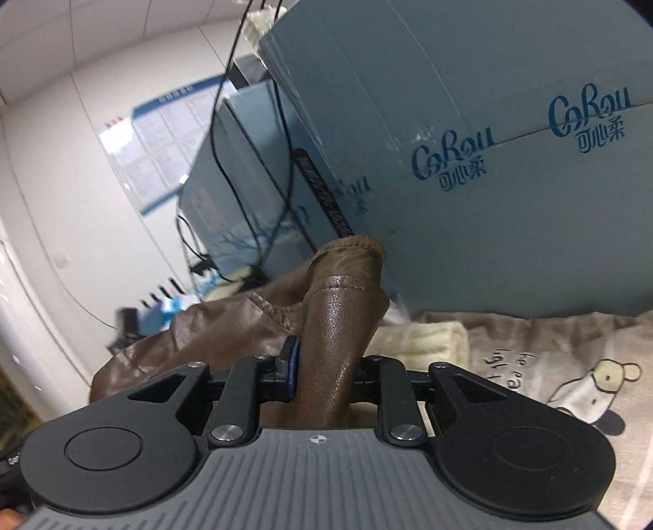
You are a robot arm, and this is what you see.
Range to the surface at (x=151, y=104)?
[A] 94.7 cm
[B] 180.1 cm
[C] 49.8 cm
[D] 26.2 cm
B

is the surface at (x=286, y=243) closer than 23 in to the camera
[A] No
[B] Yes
B

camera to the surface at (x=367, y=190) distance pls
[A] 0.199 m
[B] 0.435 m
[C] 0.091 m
A

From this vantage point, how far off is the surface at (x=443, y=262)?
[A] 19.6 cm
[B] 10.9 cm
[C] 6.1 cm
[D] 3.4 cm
A

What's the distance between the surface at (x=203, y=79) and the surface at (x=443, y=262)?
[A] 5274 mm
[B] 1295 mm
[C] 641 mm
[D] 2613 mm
D

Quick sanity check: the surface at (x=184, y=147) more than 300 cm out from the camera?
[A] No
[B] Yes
A

